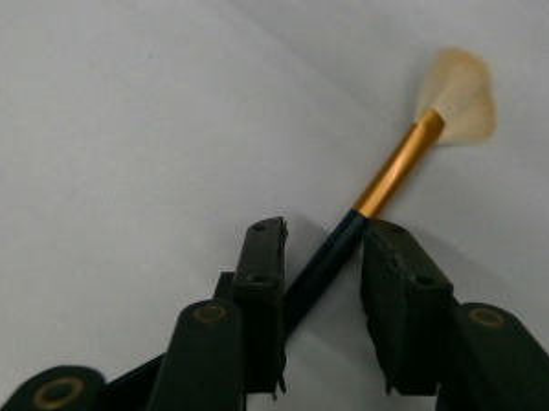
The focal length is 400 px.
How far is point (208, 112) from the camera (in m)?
0.120
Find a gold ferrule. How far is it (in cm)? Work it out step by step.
Position in the image: (421, 138)
Edge pixels: (360, 213), (438, 116)
Apparent size = √((438 - 360)² + (213 - 116)²) = 124 px
Actual size ≈ 3.6 cm
Depth = focal length × actual size / apparent size = 400 × 3.6 / 124 = 11.6 cm
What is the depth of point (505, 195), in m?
0.111
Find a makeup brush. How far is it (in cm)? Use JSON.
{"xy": [456, 109], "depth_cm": 11.3}
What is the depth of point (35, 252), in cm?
11.8
